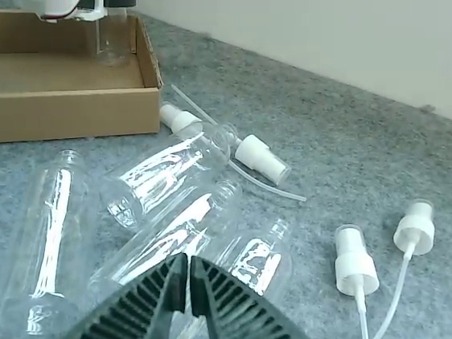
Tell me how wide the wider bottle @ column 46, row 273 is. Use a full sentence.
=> The estimated width of the wider bottle @ column 46, row 273 is 4.5 centimeters.
